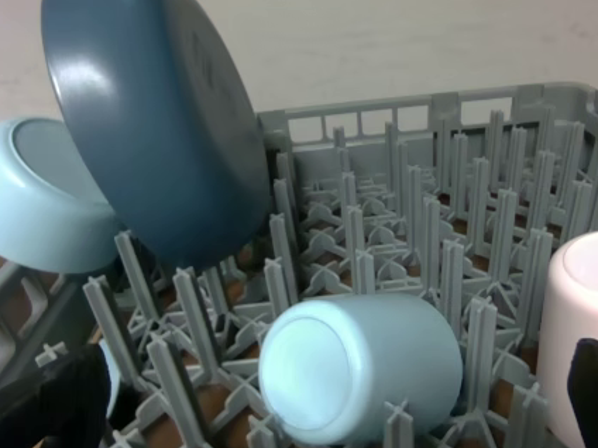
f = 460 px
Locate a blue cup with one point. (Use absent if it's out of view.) column 363, row 364
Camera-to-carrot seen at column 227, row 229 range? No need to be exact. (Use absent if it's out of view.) absent
